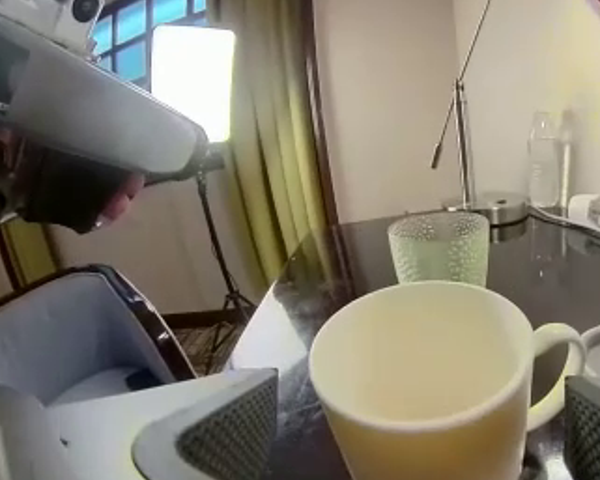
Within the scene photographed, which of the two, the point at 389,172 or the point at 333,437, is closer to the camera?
the point at 333,437

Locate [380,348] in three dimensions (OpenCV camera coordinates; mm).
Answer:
(29, 43, 104)

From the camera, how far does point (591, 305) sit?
0.16m

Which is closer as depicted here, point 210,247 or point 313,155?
point 313,155

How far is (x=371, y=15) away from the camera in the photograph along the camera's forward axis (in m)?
0.95

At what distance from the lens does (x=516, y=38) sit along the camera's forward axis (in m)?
0.47

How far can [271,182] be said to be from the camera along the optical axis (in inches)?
51.94

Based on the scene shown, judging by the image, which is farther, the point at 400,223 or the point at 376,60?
the point at 376,60

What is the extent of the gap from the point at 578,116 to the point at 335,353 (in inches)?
23.76

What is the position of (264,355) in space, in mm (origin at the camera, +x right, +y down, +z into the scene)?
(-37, 107, 267)

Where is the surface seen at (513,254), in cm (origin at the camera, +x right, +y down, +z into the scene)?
(27.7, 2.2, 29.8)

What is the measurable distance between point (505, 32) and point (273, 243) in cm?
125.3

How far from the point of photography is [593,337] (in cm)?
10.6

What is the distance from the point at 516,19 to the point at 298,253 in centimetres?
78.4

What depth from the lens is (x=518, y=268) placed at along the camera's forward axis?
264 mm

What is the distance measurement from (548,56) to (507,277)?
1.770 feet

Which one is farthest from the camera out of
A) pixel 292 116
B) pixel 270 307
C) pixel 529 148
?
pixel 292 116

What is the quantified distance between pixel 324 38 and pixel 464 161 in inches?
34.71

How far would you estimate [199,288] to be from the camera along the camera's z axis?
1.80m

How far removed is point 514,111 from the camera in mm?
550

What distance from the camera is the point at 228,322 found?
181.0cm

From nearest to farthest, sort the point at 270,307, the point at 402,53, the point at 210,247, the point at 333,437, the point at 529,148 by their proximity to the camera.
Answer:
the point at 333,437 < the point at 270,307 < the point at 529,148 < the point at 402,53 < the point at 210,247

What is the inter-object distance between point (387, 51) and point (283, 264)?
107.4 centimetres
